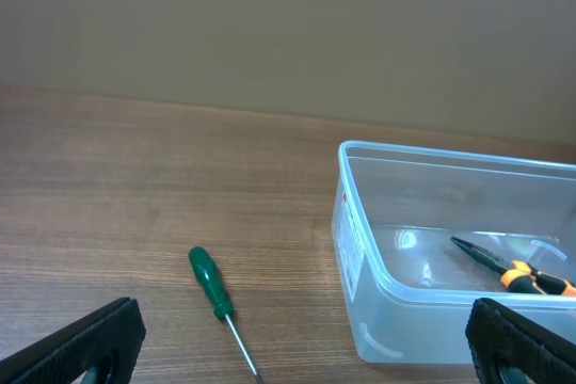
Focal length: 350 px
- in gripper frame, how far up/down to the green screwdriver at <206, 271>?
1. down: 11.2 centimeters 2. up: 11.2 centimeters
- 1
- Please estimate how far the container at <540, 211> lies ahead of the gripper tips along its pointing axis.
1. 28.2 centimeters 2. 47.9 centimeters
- 1
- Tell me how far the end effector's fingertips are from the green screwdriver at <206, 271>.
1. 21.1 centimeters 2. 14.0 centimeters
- 1
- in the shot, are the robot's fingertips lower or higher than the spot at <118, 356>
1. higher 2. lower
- 1
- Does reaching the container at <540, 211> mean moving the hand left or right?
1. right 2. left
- 1
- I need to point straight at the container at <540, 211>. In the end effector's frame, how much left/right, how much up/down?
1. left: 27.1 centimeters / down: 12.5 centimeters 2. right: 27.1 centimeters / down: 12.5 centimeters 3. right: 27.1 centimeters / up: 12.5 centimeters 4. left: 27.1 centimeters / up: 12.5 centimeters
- 2
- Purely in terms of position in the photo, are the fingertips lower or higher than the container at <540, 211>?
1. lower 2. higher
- 1
